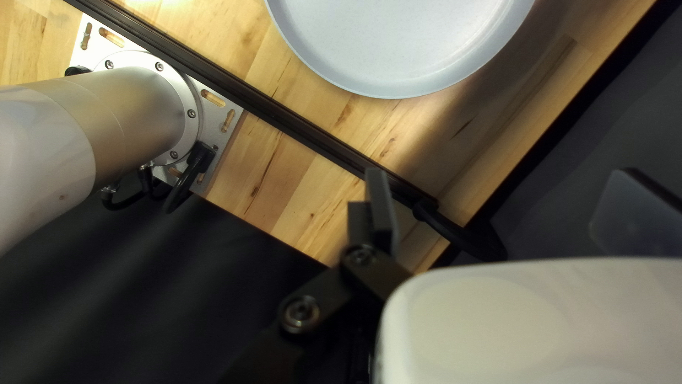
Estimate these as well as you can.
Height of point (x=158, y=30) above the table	0.000 metres
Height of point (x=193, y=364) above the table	0.137 metres
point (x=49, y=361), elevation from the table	0.176 metres
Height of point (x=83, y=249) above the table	0.065 metres
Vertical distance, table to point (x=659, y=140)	0.055 metres
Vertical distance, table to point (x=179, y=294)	0.076 metres
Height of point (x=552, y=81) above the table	0.000 metres
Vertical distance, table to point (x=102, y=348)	0.151 metres
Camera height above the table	0.400 metres
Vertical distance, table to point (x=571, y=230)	0.053 metres
